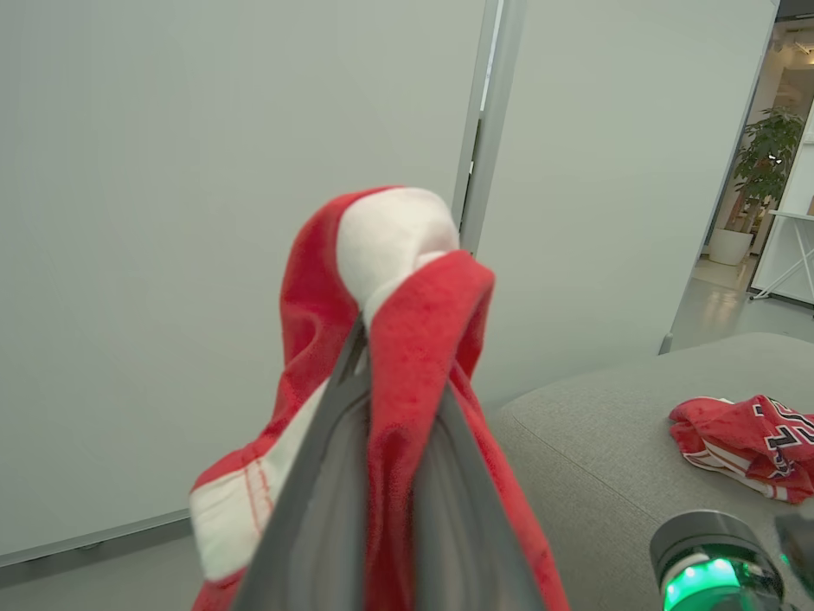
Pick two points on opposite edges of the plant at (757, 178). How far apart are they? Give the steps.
Actual size ≈ 109.7 cm
Edges: (741, 230), (780, 107)
Size in the image = √((780 − 741)² + (230 − 107)²) = 129 px
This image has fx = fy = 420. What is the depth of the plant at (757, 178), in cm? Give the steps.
Depth = focal length × actual size / size in the image = 420 × 109.7 / 129 = 357.2 cm
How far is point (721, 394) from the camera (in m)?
0.647
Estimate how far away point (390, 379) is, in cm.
7.2
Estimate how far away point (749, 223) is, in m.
3.840
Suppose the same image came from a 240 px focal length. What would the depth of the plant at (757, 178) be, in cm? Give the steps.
Depth = focal length × actual size / size in the image = 240 × 109.7 / 129 = 204.1 cm
